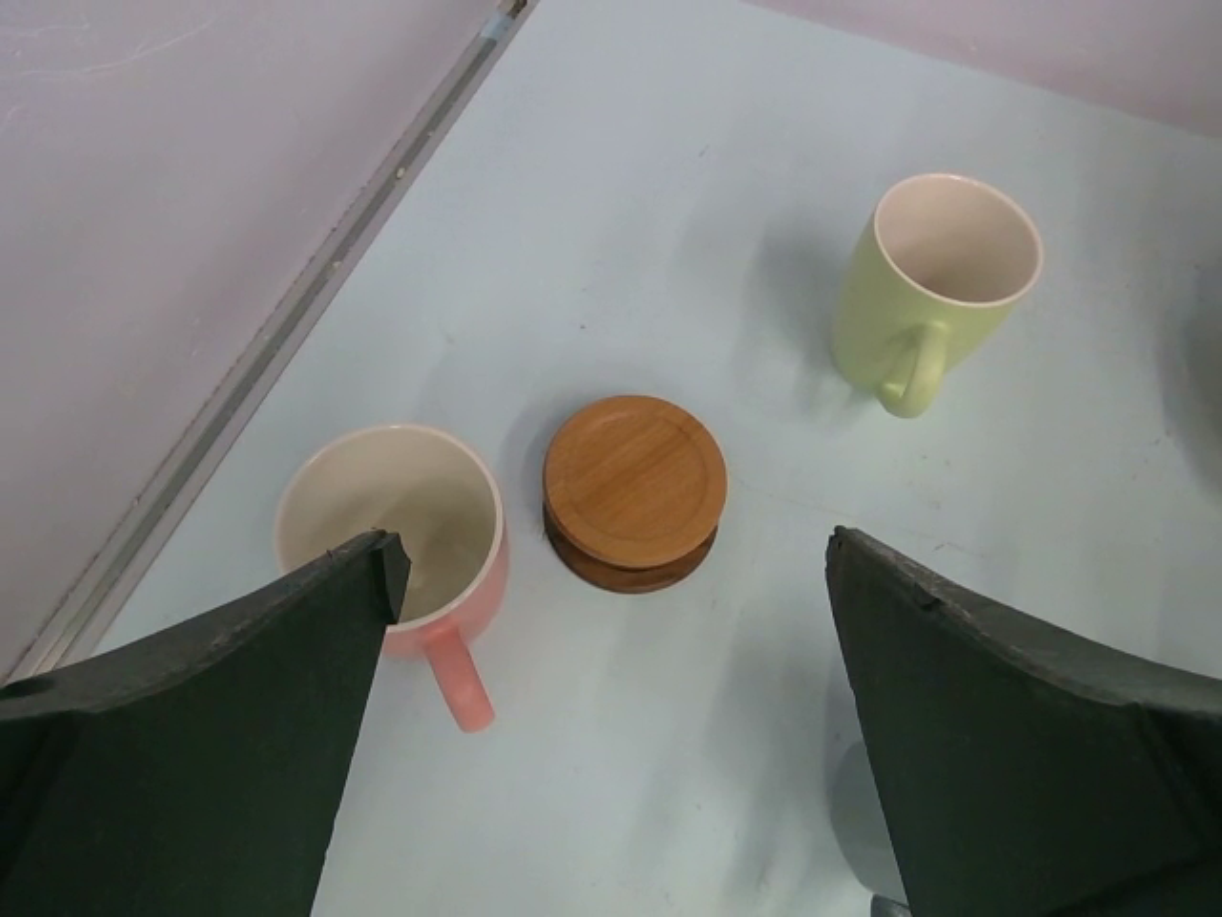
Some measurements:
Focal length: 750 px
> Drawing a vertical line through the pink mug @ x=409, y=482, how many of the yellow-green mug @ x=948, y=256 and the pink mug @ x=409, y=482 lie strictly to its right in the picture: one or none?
one
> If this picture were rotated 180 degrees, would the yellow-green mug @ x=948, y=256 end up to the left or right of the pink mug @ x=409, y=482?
left
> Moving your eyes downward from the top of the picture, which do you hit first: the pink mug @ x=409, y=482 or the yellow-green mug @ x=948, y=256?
the yellow-green mug
